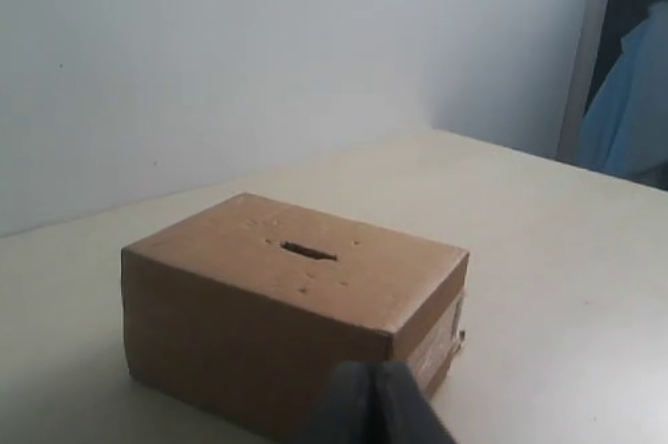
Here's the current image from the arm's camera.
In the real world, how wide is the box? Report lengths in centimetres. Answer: 16.4
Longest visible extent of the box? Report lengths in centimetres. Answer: 23.1
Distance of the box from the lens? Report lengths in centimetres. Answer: 37.2
